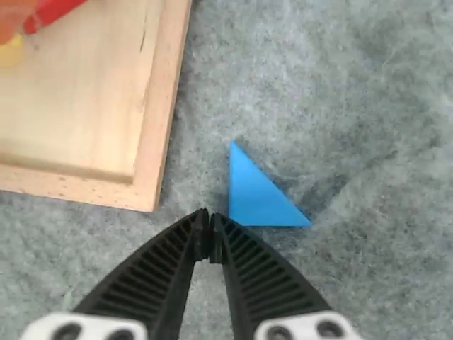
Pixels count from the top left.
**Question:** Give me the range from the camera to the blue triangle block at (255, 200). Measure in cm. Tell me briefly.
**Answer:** Roughly 13.0 centimetres from the viewpoint.

